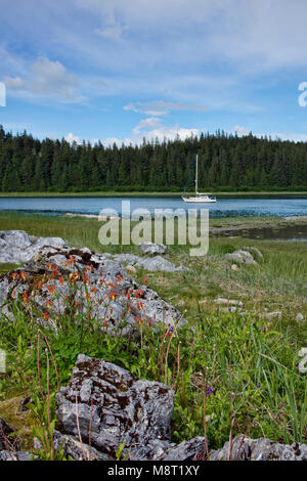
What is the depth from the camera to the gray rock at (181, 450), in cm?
235.5
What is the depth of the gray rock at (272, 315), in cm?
621.1
